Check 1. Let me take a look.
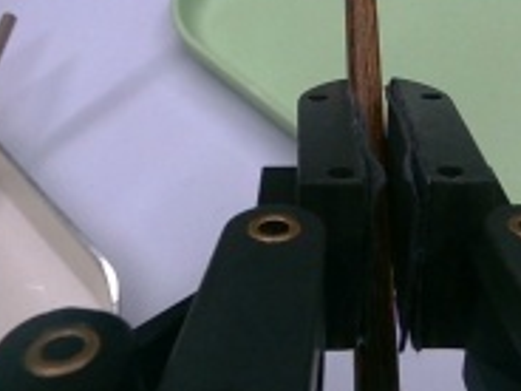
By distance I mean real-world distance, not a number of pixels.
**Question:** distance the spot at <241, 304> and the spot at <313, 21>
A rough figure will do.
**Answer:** around 189 mm

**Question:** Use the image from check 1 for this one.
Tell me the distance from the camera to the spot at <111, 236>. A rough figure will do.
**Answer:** around 200 mm

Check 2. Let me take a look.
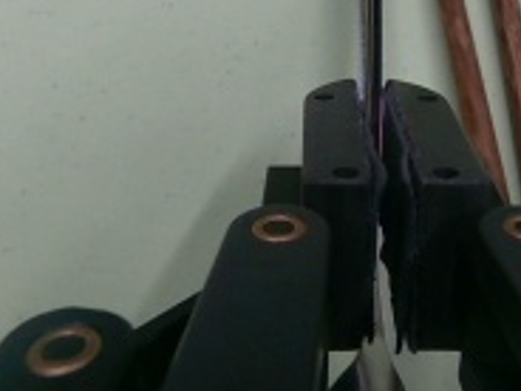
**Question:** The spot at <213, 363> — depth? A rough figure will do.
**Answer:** around 59 mm

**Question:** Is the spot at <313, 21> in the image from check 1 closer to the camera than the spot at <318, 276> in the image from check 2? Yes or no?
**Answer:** no

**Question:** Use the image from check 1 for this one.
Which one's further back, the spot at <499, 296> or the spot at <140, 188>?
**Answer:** the spot at <140, 188>

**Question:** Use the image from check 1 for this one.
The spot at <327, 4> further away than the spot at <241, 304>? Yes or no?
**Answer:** yes

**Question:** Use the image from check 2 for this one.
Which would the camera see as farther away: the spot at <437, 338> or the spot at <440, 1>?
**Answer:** the spot at <440, 1>

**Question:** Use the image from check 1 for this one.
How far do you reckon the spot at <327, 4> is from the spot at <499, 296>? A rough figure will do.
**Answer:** around 191 mm

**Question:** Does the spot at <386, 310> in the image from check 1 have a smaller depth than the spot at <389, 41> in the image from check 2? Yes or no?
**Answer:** yes

